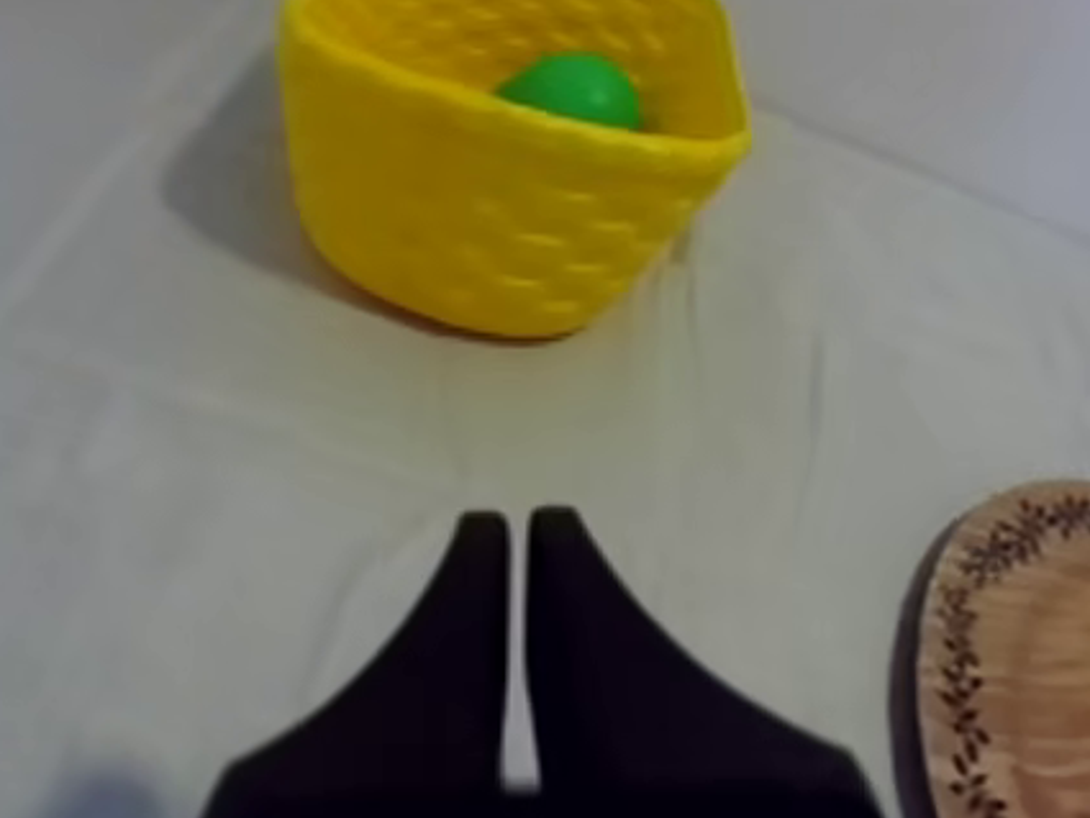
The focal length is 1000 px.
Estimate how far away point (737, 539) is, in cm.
39.3
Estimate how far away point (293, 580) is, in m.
0.329
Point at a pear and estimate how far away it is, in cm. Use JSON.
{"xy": [573, 88], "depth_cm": 48.1}
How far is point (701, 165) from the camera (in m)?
0.371
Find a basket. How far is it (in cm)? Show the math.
Position in the image: (491, 216)
Endpoints: (279, 59), (719, 188)
Span in pixels = √((719 - 279)² + (188 - 59)²) = 459 px
Physical span ≈ 18.3 cm
Depth = focal length × physical span / span in pixels = 1000 × 18.3 / 459 = 39.9 cm
